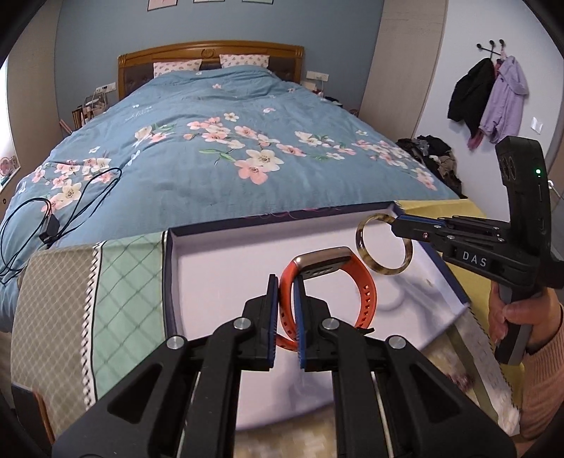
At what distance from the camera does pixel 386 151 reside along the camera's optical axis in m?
0.791

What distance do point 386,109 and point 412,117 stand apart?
1.228 feet

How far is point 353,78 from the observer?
1970mm

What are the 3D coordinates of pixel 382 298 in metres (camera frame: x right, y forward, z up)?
(0.107, 0.212, -0.078)

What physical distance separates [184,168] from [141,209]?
0.423ft

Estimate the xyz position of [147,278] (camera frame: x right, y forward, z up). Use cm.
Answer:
(-14.1, 18.8, -5.4)

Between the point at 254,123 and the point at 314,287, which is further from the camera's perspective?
the point at 254,123

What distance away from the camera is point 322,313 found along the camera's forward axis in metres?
0.090

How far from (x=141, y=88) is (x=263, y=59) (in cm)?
105.8

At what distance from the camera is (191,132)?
1.740 ft

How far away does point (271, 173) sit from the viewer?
468mm

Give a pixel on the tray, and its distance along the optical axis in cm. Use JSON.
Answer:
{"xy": [212, 275], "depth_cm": 20.5}

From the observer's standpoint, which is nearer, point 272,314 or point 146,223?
point 272,314

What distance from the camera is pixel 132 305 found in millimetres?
163

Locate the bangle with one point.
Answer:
[363, 255]

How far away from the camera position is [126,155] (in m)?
0.509

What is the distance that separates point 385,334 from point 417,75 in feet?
7.277

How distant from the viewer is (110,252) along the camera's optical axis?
0.195 metres

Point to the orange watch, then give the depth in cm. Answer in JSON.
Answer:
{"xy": [331, 278], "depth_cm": 22.2}

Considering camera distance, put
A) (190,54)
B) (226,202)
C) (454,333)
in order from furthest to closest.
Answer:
(190,54) > (226,202) > (454,333)
